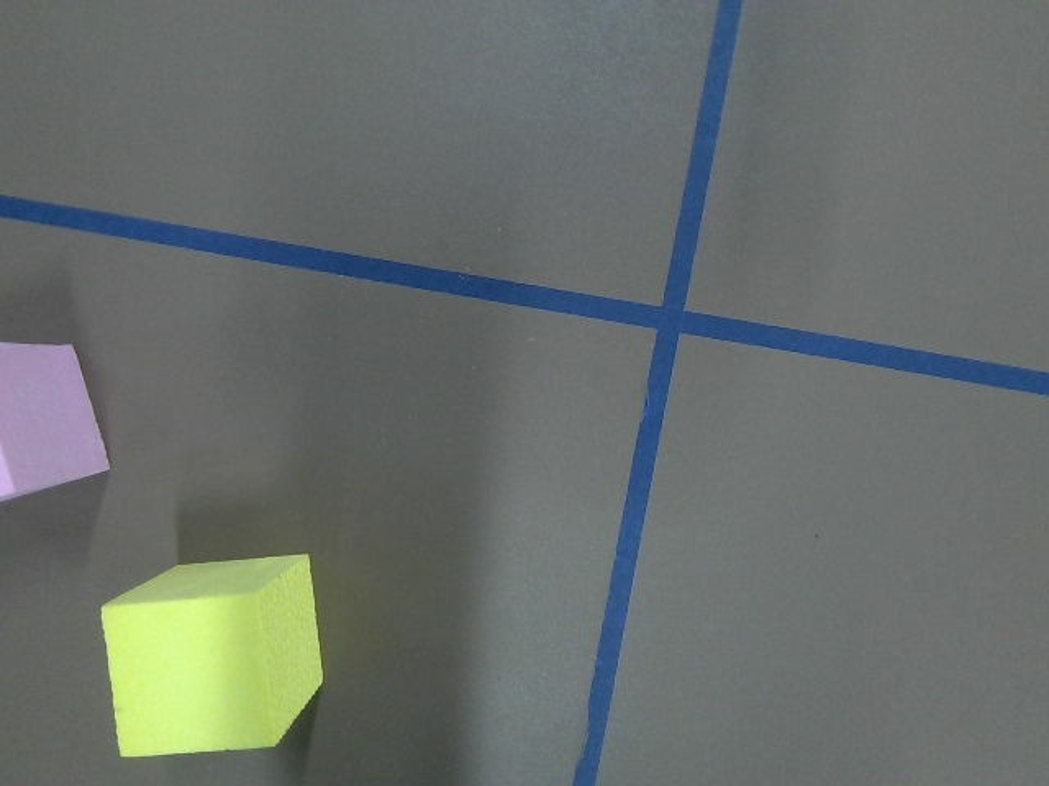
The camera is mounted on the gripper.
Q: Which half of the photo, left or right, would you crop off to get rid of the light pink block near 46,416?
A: left
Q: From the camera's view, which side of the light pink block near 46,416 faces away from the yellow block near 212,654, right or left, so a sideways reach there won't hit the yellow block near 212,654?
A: left
